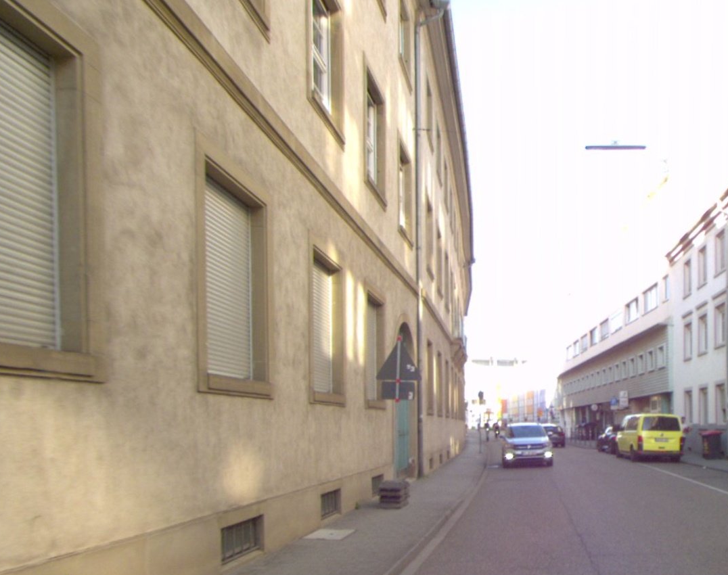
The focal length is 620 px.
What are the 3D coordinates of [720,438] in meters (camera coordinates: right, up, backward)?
(13.03, -5.22, -19.88)

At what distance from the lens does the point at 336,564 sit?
7.02m

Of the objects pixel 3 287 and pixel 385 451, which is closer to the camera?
pixel 3 287

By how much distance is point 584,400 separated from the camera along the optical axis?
4897 cm

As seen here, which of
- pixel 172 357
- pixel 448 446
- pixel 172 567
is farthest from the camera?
pixel 448 446

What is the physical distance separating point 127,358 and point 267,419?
2.50 metres

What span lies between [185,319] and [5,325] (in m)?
1.66

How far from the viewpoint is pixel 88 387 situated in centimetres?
495

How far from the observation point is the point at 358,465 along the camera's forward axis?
11.0 m

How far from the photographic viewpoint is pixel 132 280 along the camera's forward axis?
563 centimetres

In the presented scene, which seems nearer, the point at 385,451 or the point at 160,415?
the point at 160,415

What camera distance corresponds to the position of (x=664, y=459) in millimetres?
23062

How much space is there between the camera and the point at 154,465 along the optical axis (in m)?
5.52

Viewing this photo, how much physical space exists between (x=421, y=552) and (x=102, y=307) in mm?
4620

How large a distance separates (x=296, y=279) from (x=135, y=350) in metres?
3.52

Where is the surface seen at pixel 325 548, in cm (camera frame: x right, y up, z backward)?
(-52, -336, -797)

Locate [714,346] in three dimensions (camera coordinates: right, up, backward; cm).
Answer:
(1379, -195, -2207)

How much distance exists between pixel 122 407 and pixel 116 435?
0.22 metres

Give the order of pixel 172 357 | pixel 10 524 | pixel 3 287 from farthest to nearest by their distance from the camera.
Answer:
1. pixel 172 357
2. pixel 3 287
3. pixel 10 524

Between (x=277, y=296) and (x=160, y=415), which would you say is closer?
(x=160, y=415)

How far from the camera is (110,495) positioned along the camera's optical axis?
4998mm

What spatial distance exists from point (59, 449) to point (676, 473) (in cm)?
1709

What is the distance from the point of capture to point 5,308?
4.73 metres
